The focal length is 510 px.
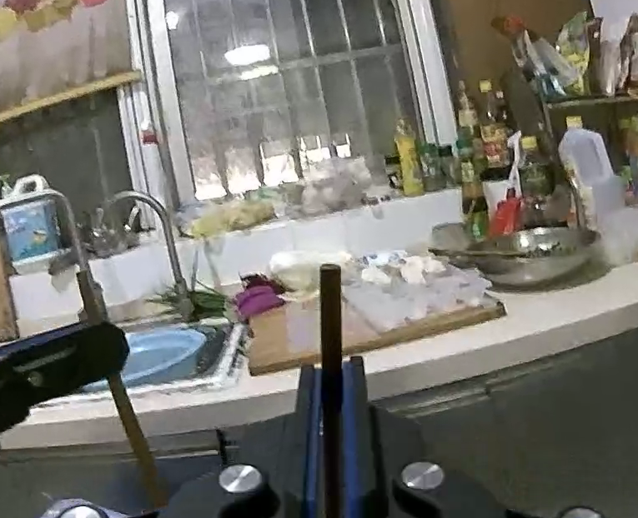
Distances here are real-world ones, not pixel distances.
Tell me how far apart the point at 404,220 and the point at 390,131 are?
35.1cm

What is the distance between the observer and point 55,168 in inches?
47.72

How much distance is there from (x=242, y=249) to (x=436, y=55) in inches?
26.57

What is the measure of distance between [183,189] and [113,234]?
220mm

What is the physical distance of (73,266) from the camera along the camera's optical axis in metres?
1.16

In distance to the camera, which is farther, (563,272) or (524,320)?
(563,272)

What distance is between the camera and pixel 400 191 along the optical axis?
1.20 m

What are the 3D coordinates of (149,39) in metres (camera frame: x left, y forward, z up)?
(0.443, 1.199, 0.569)

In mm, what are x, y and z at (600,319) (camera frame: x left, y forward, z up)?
(-406, 663, -89)

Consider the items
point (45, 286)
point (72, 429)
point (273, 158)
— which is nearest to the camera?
point (72, 429)

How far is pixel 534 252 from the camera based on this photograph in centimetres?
86.1

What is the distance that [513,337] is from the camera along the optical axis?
2.178ft

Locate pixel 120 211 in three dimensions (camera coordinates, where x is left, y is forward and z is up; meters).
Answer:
(0.490, 1.201, 0.115)

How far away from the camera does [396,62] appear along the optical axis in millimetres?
1358

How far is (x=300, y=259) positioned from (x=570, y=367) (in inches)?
23.24

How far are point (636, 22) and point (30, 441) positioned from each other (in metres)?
1.45

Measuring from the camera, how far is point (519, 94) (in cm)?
107.1

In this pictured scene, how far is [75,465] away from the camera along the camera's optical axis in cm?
67.3

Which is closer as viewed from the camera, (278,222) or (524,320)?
(524,320)

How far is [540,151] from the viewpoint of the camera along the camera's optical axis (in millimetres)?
1000

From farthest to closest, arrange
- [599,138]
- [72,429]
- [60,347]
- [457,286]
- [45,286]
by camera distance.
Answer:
[45,286], [599,138], [457,286], [72,429], [60,347]

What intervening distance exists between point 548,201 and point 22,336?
51.02 inches

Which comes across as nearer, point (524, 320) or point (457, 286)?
point (524, 320)
